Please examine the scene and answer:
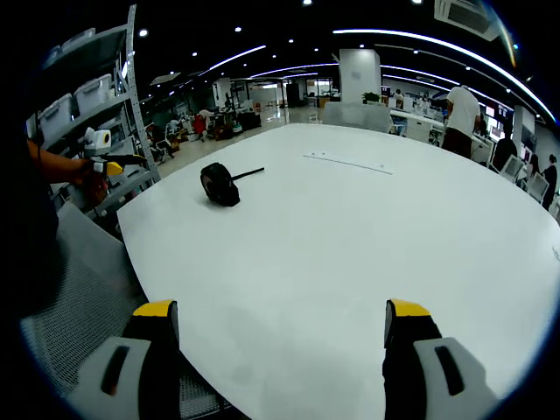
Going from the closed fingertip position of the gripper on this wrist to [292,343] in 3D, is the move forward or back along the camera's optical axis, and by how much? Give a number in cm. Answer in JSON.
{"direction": "forward", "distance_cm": 4.0}

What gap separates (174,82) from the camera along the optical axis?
4.38m

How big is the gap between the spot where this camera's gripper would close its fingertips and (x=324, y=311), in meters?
0.09

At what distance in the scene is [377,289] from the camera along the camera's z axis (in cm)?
20.3

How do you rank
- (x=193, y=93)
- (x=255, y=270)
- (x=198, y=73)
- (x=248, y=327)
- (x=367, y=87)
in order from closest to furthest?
(x=248, y=327) → (x=255, y=270) → (x=367, y=87) → (x=198, y=73) → (x=193, y=93)

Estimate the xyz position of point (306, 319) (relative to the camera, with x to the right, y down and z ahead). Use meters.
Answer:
(0.027, 0.118, 0.187)

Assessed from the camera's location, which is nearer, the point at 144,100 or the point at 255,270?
the point at 255,270

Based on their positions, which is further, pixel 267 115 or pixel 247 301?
pixel 267 115

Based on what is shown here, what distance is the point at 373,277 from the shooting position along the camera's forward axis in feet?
0.71

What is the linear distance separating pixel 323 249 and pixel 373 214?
0.13 metres

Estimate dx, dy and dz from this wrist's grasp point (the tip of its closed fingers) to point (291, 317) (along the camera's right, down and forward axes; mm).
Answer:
(6, 55, 66)

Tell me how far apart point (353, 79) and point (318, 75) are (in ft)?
4.51

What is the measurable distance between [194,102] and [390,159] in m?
7.25

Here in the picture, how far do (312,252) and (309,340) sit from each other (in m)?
0.13

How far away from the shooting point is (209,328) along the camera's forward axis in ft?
0.60

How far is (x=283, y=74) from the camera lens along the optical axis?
204.04 inches

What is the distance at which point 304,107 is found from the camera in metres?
5.47

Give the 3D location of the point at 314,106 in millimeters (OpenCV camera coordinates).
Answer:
(1076, -3759, 5439)

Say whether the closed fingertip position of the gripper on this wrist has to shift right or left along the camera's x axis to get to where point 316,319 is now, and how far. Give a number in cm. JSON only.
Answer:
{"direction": "right", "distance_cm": 3.4}

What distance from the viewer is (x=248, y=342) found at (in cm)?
16.9

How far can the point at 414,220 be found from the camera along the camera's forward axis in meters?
0.29

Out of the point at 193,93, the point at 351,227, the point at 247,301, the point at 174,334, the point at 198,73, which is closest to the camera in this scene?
the point at 174,334

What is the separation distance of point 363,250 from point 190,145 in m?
5.61

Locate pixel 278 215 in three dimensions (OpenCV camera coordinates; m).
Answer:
(-0.008, -0.002, 0.349)

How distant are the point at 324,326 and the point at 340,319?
0.02m

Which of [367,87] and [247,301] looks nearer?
[247,301]

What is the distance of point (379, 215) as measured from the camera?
1.038 feet
